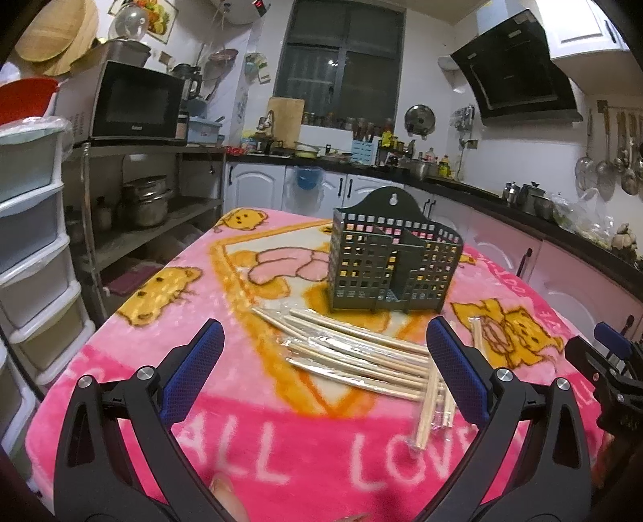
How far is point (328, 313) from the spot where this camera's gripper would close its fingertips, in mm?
184

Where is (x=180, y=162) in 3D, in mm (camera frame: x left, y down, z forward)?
(1011, -672, 1487)

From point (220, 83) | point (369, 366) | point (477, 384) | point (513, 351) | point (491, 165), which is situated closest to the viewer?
point (477, 384)

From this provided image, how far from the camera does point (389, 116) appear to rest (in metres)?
1.958

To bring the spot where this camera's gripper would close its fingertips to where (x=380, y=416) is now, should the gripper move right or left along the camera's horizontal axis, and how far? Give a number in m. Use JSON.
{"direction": "right", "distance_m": 0.050}

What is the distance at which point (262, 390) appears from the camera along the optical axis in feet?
0.606

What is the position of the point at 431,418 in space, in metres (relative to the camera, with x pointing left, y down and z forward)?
(-0.093, 0.138, 0.161)

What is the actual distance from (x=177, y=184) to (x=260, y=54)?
1342mm

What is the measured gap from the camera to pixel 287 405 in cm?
17.5

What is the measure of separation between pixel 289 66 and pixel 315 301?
96.98 inches

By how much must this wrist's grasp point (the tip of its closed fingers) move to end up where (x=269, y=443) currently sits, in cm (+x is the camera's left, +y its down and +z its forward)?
(3.7, 10.1, 0.8)

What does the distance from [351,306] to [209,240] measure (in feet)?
1.088

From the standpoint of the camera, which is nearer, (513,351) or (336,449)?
(336,449)

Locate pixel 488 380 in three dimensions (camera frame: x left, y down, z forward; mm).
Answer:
(-56, 42, 61)

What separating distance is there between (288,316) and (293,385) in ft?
0.327

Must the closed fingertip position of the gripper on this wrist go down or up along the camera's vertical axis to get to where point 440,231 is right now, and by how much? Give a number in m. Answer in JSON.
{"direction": "up", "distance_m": 0.073}

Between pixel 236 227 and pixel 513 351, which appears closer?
pixel 513 351

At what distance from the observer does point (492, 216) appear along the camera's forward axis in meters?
0.719

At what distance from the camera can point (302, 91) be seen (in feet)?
6.503

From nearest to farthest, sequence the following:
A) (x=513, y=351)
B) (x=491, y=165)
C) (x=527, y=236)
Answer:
1. (x=513, y=351)
2. (x=527, y=236)
3. (x=491, y=165)

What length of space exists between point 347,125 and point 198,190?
54.31 inches

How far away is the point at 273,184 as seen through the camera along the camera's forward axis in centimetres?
159.8

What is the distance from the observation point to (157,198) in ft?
2.808

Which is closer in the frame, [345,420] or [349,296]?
[345,420]

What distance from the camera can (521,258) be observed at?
56.3 centimetres

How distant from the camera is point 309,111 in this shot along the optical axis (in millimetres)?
2008

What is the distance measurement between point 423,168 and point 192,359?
1807mm
